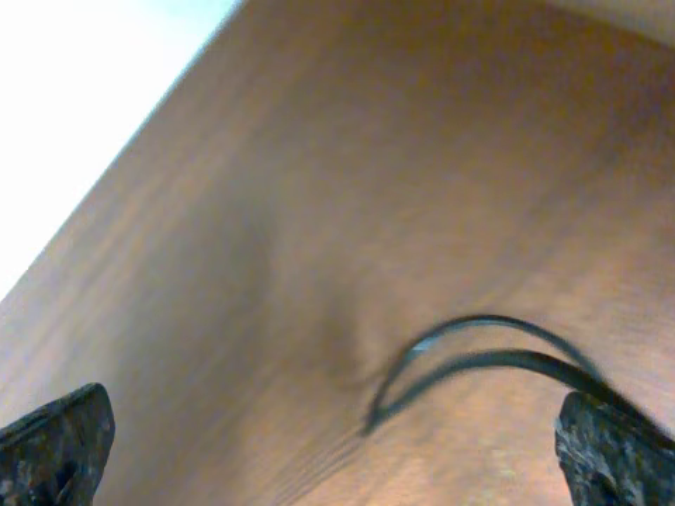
| nearer item, the point at (x=318, y=472) vs the point at (x=27, y=83) | The point at (x=318, y=472). |
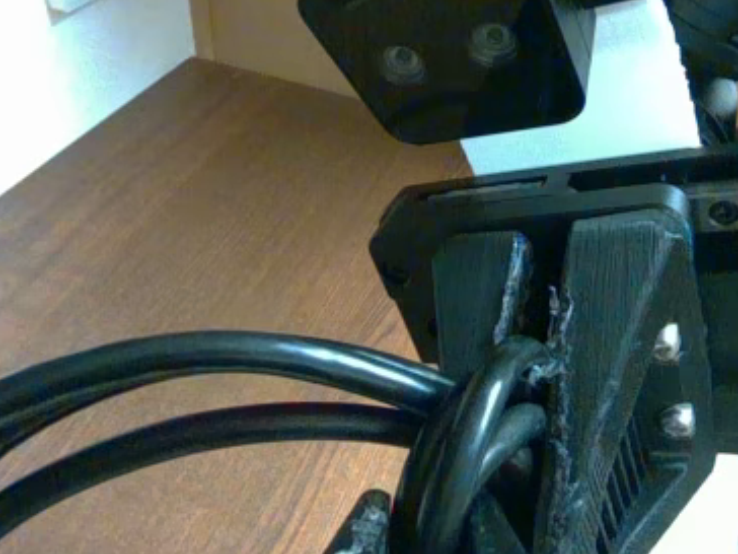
| nearer item, the point at (x=3, y=195) vs the point at (x=384, y=7) | The point at (x=384, y=7). |
